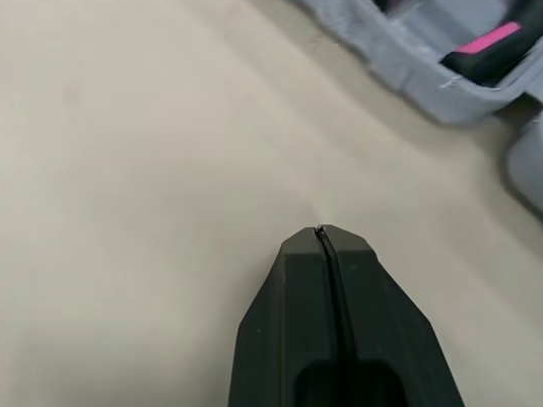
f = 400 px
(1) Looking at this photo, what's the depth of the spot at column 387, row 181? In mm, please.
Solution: 112 mm or so.
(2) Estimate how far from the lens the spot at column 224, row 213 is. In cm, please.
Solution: Maybe 10.2 cm.
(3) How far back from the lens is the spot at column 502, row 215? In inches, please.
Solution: Roughly 4.4 in from the viewpoint.
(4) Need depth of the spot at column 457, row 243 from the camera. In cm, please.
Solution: Roughly 10.7 cm from the viewpoint.
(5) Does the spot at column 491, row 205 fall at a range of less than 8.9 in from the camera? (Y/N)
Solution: Y.
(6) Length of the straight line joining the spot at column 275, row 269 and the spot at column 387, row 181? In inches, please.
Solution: 2.0 in or so.
